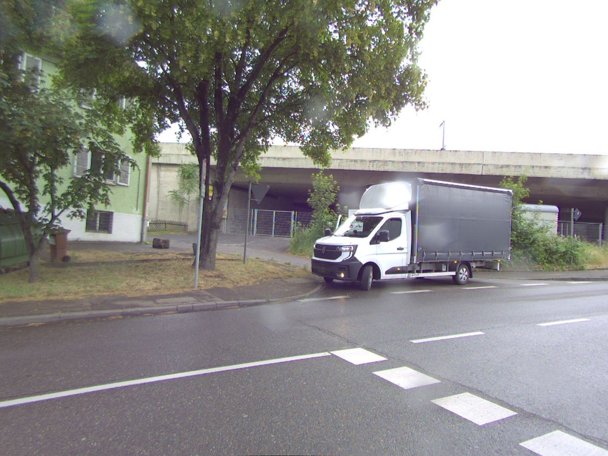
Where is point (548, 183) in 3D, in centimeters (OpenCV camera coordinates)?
(1978, -342, 3147)

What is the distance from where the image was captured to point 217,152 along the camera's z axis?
10.7m

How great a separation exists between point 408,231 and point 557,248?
39.0ft

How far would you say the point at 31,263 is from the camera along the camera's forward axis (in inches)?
332

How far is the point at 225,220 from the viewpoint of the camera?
35441 millimetres

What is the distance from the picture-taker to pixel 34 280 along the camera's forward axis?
8.32 meters

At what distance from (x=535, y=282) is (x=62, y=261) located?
48.2ft

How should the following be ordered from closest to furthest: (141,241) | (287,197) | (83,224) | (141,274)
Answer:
(141,274)
(83,224)
(141,241)
(287,197)

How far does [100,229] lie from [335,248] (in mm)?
11541

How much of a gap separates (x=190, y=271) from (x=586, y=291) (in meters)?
11.3

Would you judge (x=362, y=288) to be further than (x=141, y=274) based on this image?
Yes

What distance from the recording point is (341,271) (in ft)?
34.6

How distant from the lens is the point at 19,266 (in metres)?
9.13

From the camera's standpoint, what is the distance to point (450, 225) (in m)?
12.5

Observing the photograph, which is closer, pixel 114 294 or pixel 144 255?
pixel 114 294

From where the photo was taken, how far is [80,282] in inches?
337

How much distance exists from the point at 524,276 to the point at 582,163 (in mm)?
18799

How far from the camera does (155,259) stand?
1148 centimetres

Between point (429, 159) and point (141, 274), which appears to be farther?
point (429, 159)

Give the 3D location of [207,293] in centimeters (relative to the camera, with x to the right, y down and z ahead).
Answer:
(-222, 144, 844)

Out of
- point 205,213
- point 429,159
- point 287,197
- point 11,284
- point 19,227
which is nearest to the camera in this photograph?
point 11,284

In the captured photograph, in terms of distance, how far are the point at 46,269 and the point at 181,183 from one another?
23237mm

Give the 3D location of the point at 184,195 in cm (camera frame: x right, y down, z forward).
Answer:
(-1026, -273, 3170)
